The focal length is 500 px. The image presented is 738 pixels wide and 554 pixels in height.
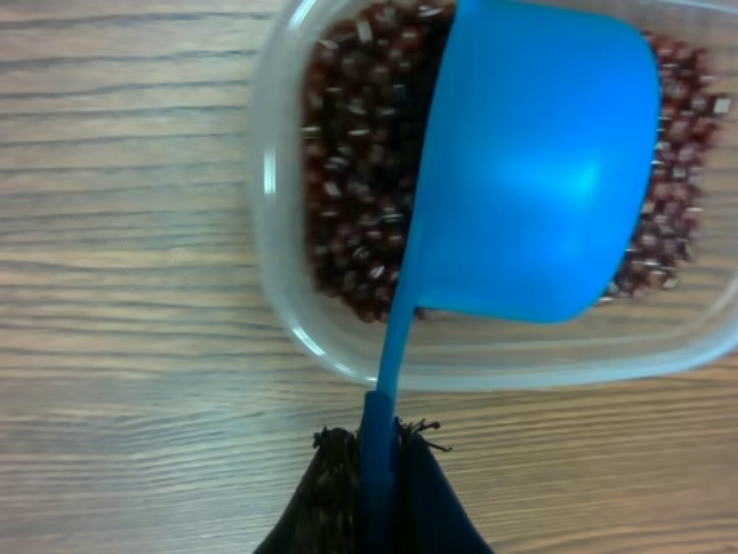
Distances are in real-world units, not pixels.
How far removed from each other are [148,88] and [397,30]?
0.09m

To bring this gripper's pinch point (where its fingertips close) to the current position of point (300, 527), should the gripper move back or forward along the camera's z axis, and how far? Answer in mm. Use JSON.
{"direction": "back", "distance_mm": 35}

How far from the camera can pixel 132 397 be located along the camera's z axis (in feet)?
0.69

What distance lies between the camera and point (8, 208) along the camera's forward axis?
0.590 ft

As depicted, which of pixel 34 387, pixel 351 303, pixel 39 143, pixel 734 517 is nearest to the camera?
pixel 351 303

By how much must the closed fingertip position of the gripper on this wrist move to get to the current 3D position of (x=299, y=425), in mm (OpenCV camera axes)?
(-35, 32, 130)

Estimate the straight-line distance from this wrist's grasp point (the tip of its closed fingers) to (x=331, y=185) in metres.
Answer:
0.08

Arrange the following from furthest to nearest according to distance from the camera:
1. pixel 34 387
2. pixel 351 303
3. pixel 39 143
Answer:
pixel 34 387 > pixel 39 143 > pixel 351 303

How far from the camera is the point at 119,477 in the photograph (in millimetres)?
222

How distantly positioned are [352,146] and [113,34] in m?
0.09

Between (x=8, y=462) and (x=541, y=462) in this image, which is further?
(x=541, y=462)

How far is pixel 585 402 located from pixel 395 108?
18.1cm

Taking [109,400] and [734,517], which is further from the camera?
[734,517]

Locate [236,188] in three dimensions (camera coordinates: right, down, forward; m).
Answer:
(-0.049, -0.033, 0.187)

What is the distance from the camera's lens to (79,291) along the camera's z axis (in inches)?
7.58

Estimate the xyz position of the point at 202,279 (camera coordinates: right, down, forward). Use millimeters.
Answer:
(-65, 1, 197)

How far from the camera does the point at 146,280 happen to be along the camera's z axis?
19.5 cm

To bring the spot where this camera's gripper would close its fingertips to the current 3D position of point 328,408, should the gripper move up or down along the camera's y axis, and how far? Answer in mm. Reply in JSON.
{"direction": "down", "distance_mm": 24}

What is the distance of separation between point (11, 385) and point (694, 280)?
29.8cm

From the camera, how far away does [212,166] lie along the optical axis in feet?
0.60

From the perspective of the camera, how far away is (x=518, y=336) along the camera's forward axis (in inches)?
8.75

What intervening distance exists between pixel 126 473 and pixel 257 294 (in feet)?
0.33

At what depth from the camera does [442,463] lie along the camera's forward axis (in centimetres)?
24.4

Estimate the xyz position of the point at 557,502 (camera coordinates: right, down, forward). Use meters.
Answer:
(0.102, 0.121, 0.263)

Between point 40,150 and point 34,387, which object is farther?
point 34,387

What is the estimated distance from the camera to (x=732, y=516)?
287 millimetres

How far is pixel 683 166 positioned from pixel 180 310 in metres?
0.19
